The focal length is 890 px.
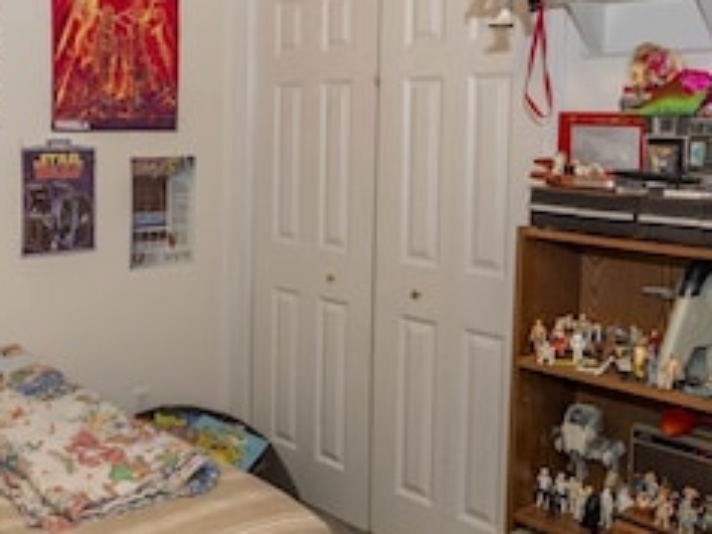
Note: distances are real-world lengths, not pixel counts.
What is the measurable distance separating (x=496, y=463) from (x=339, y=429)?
0.63 m

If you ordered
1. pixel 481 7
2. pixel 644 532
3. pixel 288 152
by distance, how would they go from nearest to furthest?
pixel 644 532
pixel 481 7
pixel 288 152

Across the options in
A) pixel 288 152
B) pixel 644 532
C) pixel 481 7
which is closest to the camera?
pixel 644 532

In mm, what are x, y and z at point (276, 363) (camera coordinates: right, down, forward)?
(-326, 367, 3476)

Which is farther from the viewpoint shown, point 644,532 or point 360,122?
point 360,122

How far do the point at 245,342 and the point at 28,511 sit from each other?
1.76 m

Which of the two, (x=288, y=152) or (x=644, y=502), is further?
(x=288, y=152)

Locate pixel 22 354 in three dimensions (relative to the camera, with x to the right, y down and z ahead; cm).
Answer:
(-107, 28, 274)

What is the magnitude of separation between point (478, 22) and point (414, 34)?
23cm

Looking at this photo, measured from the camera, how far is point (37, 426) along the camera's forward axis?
7.15ft

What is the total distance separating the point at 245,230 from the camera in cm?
348

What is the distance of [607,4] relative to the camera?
7.96 ft

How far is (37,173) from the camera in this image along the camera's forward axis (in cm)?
285

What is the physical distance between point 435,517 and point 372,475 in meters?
0.27

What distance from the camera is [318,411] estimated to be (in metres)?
3.36

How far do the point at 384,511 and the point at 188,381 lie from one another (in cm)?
87

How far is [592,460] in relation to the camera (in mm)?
2540

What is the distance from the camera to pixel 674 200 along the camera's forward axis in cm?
211

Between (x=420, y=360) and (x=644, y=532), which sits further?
(x=420, y=360)

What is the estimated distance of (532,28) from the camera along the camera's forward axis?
2.57 metres

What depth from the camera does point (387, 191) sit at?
119 inches

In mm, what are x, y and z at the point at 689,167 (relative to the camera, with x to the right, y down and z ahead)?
(717, -231, 2169)

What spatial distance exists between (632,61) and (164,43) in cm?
159
